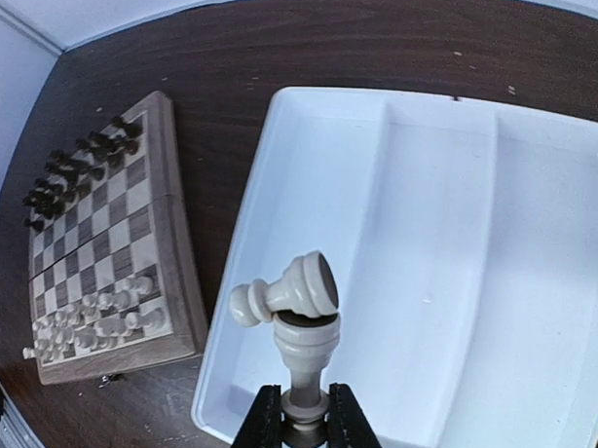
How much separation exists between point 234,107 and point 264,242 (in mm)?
148

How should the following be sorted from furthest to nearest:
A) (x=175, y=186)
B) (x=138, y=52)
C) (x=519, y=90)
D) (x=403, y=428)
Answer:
(x=138, y=52) → (x=175, y=186) → (x=519, y=90) → (x=403, y=428)

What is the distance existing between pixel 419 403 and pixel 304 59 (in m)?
0.314

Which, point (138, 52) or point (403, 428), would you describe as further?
point (138, 52)

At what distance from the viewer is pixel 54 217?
0.355m

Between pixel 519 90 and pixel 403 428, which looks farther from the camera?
pixel 519 90

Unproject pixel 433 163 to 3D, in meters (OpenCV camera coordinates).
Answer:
(0.100, -0.045, 0.229)

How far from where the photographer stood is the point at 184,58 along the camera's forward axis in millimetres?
369

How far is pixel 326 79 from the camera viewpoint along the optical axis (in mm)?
285

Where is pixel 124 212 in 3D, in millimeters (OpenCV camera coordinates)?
(-175, -11, 300)

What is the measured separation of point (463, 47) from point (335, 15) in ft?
0.456

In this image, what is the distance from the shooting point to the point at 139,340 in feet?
0.847

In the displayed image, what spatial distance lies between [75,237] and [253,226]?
0.801ft

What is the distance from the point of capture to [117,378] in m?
0.287

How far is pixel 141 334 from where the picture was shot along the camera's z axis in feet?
0.850

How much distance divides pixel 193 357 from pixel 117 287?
101 mm

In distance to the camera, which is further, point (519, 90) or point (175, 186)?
point (175, 186)

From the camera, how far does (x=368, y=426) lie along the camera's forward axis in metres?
0.068

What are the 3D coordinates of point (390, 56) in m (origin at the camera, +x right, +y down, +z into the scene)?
(0.083, -0.154, 0.268)

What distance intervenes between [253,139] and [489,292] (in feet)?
0.765

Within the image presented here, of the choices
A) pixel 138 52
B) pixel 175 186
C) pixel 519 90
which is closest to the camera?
pixel 519 90

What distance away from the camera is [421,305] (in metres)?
0.210

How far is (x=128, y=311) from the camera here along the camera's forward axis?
0.887 ft
